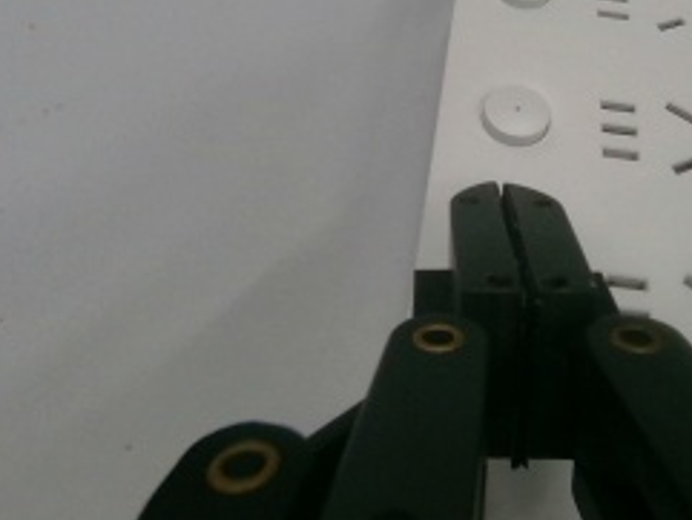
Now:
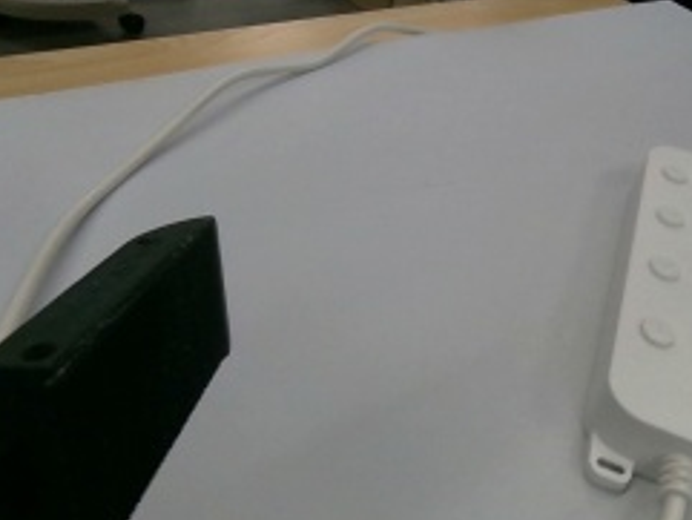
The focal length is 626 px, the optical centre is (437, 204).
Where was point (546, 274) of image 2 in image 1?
[261, 308]
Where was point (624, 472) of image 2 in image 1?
out of view
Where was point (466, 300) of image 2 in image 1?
[49, 460]
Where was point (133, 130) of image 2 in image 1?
out of view
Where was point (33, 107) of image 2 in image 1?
out of view
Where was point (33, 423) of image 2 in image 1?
on the gripper
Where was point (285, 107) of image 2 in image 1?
out of view
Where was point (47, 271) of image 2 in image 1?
out of view
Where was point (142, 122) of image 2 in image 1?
out of view
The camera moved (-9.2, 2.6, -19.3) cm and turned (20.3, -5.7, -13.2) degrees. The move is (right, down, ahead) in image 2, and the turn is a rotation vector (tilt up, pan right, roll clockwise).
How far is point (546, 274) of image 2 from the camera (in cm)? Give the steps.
In image 1: (261, 308)
Lens distortion: small
Corrected for the turn = (261, 308) rotated by (-20.3, 5.7, 13.2) degrees = (262, 510)
Shift in x = 262 - 546 = -284 px
Pixels from centre = 262 - 437 = -175 px
Depth = (focal length × move right - pixels from centre × move ahead) / shift = (626 × (-9.2) - (-175) × (-19.3)) / (-284) = (-5759.2 - 3377.5) / (-284) = -9136.7 / (-284) = 32.2 cm
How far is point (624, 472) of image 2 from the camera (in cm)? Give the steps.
In image 1: out of view, so can't triangulate
Depth by eye ≈ 23.2 cm
